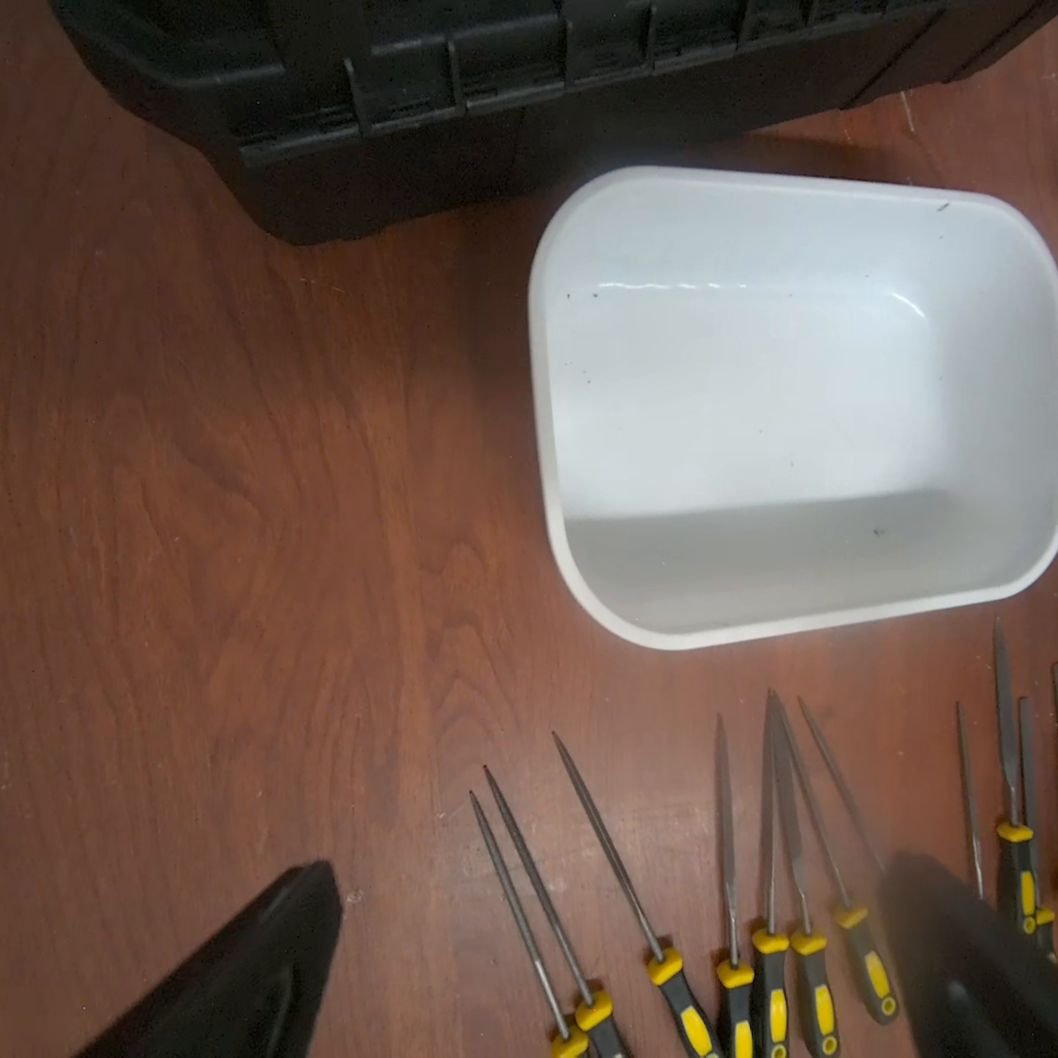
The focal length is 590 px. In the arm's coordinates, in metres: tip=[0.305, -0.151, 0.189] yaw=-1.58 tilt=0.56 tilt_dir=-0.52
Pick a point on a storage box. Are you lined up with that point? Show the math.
Storage box: pixel (791, 568)
Spot straight below the gripper: (500, 668)
Offset right in the picture: about 0.142 m
Offset up in the picture: about 0.040 m
Picture right, in the arm's axes = (cos(yaw), sin(yaw)) = (cos(-1.58), sin(-1.58)) = (-0.009, -1.000)
Picture up, in the arm's axes = (-sin(yaw), cos(yaw)) = (1.000, -0.009)
Move = offset right * picture right + offset up * picture up = 0.142 * (-0.009, -1.000) + 0.040 * (1.000, -0.009) = (0.039, -0.142) m
Goal = tip + move = (0.305, -0.151) + (0.039, -0.142) = (0.344, -0.293) m
Length of the move = sqrt(0.039^2 + (-0.142)^2) = 0.147 m
Lined up (within 0.02 m)? 0.147 >= 0.02, so no
